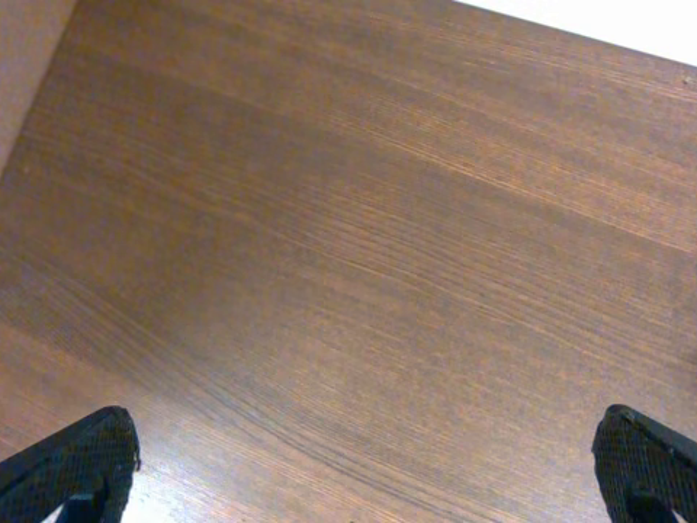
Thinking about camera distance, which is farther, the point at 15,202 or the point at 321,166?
the point at 15,202

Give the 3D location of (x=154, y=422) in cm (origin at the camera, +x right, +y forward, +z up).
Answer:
(-17.2, 42.5, -14.2)

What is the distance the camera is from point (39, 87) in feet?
1.591

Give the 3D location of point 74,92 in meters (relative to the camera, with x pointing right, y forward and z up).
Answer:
(-0.270, 0.477, 0.168)

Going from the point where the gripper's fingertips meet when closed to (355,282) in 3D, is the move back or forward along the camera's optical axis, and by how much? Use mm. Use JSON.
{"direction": "forward", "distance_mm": 309}

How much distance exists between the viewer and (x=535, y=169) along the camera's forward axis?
1.268 ft

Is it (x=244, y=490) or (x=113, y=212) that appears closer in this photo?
(x=244, y=490)

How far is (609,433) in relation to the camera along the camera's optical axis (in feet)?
0.290

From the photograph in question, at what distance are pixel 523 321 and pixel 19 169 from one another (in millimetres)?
499

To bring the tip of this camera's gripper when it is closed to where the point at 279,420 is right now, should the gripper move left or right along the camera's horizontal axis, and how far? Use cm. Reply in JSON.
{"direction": "left", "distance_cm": 6.2}

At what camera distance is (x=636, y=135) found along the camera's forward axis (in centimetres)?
37.4

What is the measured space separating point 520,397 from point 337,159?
252 mm

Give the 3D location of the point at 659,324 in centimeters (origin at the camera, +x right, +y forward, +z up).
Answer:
(24.5, 35.6, -5.0)

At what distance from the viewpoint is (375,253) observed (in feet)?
1.324

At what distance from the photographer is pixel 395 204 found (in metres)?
0.405

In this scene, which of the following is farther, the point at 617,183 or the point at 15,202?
the point at 15,202

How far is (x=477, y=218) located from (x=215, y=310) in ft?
0.792

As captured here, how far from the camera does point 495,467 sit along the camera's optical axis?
0.367 meters

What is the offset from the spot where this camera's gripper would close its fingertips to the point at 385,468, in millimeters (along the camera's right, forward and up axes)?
(27, 288, -135)

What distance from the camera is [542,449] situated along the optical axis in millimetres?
362

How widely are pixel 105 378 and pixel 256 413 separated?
148 millimetres

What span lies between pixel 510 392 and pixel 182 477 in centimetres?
29.0

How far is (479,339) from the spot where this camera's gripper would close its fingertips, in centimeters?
30.5

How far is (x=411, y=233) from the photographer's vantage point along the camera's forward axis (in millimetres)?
400

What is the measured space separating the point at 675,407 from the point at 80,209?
545mm
